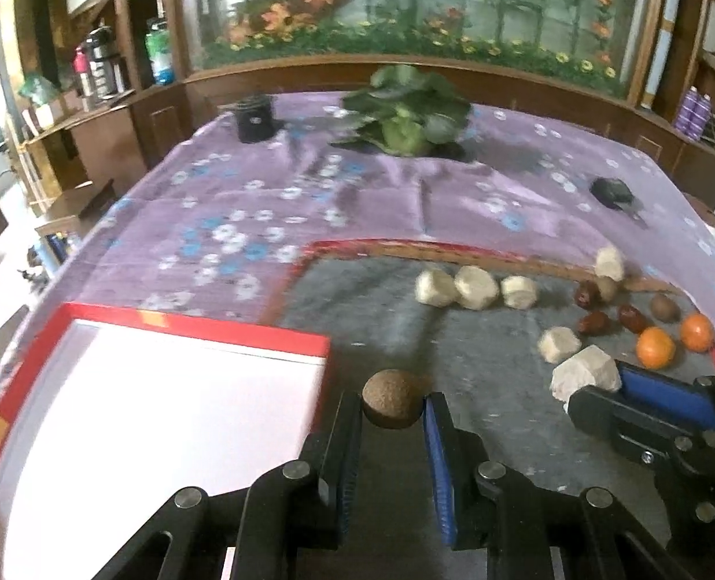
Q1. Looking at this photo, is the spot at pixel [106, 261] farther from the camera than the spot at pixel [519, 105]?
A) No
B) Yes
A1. A

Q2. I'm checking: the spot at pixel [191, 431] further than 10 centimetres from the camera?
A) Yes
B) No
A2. A

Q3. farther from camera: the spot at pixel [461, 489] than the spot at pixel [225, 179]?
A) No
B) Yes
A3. A

